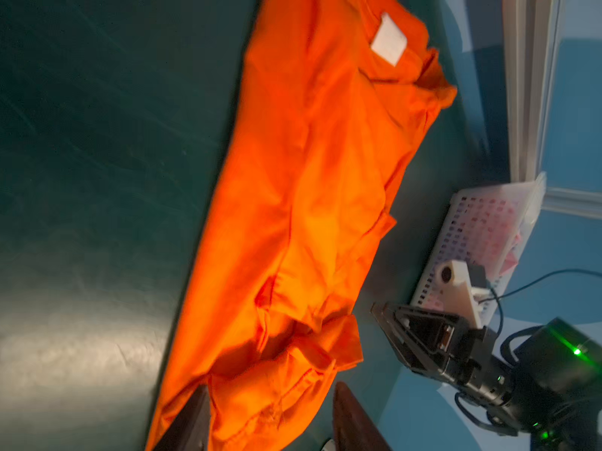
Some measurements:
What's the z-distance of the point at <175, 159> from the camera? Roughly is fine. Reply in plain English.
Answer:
Depth: 5 inches.
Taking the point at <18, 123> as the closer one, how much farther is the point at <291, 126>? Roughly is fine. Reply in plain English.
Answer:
That's about 4 inches.
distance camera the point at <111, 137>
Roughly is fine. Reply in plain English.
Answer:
About 4 inches.
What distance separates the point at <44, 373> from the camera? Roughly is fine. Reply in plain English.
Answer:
Approximately 4 inches.
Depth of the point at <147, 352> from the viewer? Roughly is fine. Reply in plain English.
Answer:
It's about 6 inches away.
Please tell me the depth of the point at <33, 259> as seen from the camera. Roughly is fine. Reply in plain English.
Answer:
4 inches or so.
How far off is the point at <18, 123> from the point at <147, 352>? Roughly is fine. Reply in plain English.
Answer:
Best guess: 5 inches.
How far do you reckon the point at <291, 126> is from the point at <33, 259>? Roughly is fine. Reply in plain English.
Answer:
It's about 6 inches.
